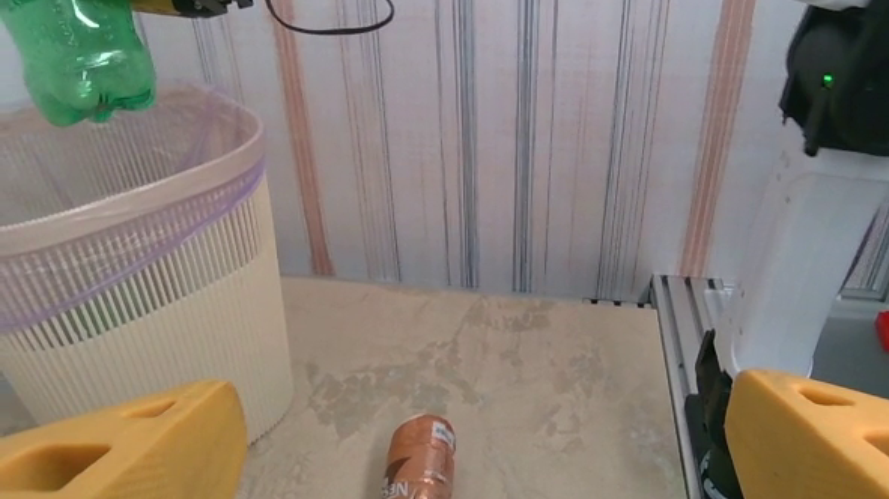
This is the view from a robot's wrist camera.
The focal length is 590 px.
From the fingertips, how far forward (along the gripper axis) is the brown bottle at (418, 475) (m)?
About 0.249 m, forward only.

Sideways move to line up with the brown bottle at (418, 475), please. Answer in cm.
From here, 4.8 cm to the left.

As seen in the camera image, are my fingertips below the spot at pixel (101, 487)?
No.

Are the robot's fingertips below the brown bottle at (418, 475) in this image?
No.

